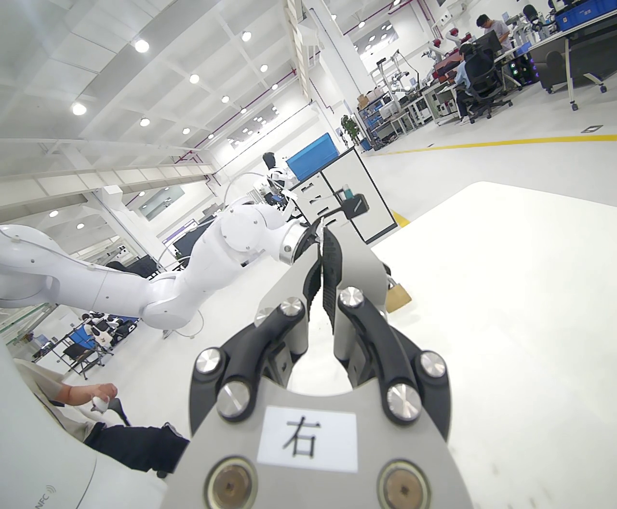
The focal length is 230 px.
Q1. Out of the spot at pixel <302, 123> and the spot at pixel <534, 413>, which is closer in?
A1. the spot at pixel <534, 413>

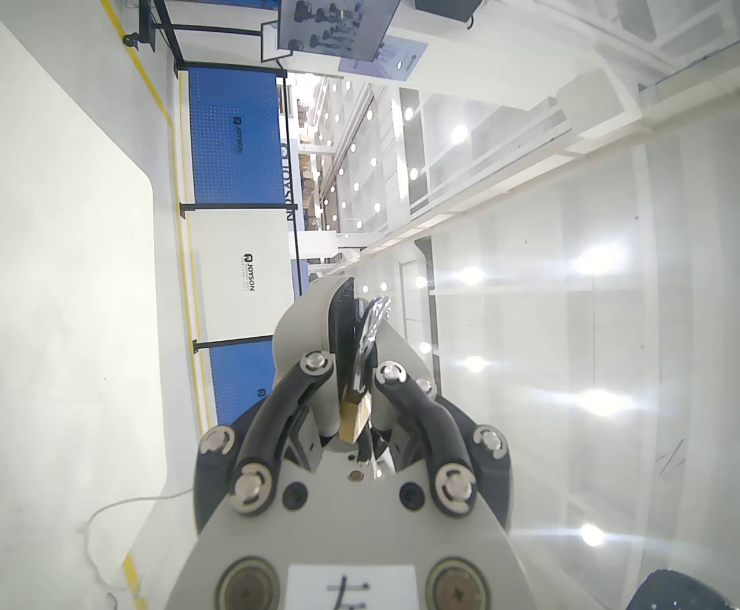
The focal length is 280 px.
Q2. Out of the spot at pixel <624, 267> and the spot at pixel <573, 272>, which is closer in?
A2. the spot at pixel <624, 267>

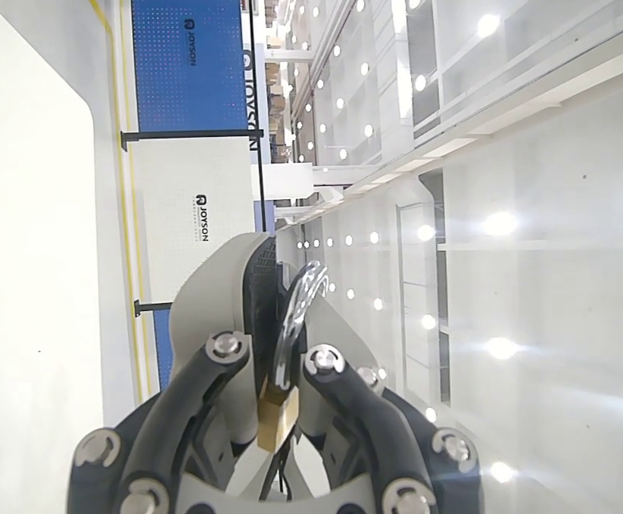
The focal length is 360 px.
Q3. Out of the spot at pixel <401, 1> and the spot at pixel <201, 153>, which is closer in?
A3. the spot at pixel <201, 153>

